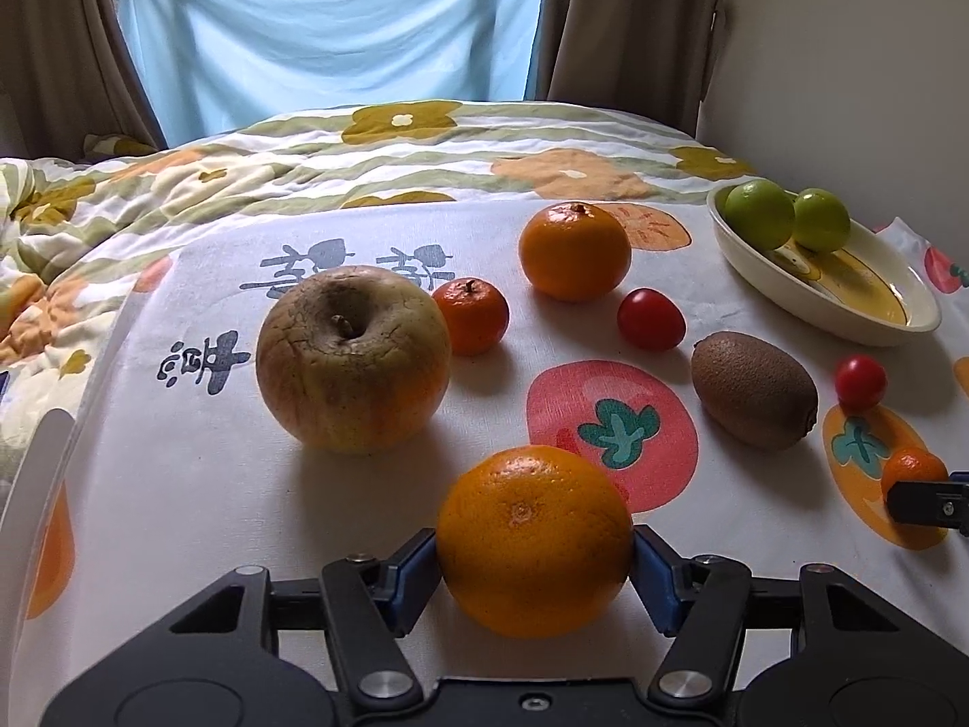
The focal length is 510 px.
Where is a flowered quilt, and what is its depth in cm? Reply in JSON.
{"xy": [353, 155], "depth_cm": 86.9}
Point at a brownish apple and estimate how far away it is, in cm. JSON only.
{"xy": [353, 352], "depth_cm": 15.4}
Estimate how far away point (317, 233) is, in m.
0.31
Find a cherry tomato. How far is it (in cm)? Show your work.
Position in the image: (648, 318)
Endpoints: (625, 297), (674, 346)
Size in pixels = sqrt((674 - 625)**2 + (346 - 297)**2) = 69 px
True size ~ 3.5 cm
Distance = focal length * true size / size in pixels = 510 * 3.5 / 69 = 25.9 cm
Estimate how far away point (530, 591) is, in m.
0.12
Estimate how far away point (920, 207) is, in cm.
73.1
